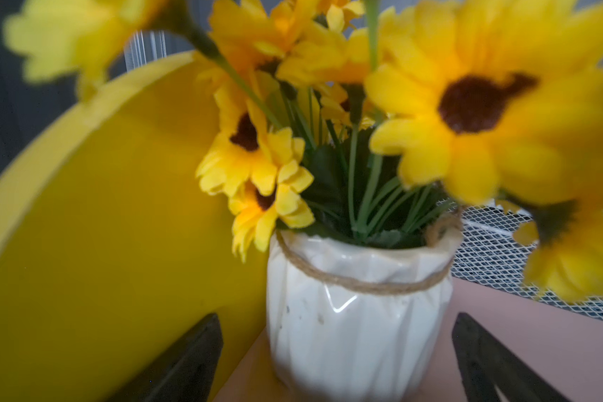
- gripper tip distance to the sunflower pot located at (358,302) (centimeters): 2.3
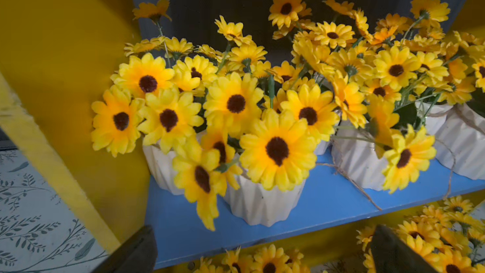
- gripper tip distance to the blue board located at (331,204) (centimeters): 18.6
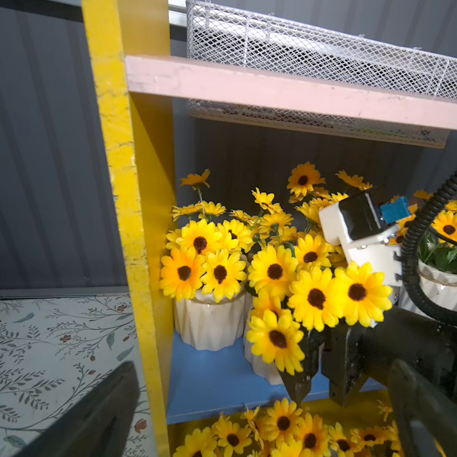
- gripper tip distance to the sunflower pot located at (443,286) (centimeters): 34.2
